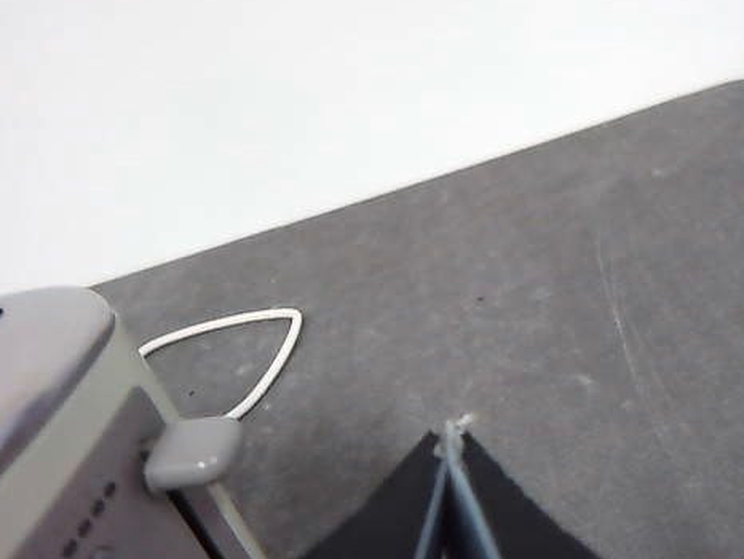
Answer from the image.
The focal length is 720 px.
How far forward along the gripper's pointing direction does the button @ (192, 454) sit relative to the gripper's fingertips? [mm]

88

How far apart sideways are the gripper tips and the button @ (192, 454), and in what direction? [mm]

left 87

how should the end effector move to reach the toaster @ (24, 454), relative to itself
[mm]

left 119; down 37; forward 55

